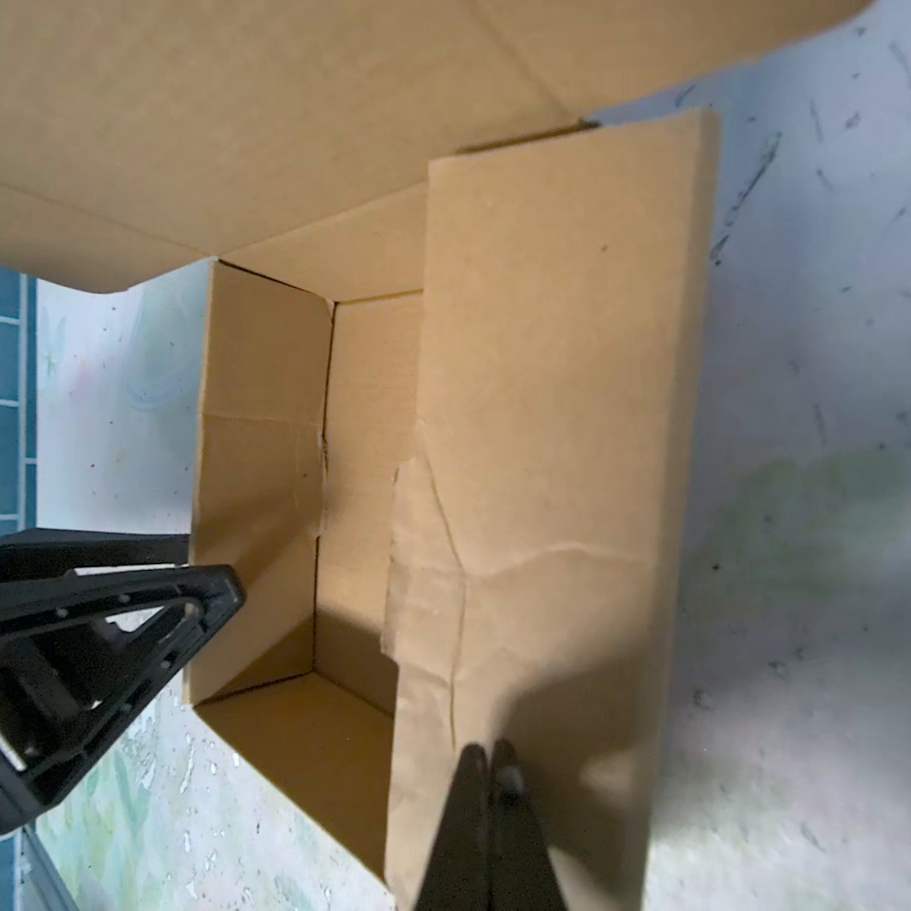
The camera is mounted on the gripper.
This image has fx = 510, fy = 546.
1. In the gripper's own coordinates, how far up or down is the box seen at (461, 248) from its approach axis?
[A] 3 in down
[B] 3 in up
[B] 3 in up
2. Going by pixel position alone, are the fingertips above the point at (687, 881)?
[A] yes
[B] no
[A] yes
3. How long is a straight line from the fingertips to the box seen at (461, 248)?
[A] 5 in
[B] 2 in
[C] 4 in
[C] 4 in
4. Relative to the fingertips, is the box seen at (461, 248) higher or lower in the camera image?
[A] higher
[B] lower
[A] higher
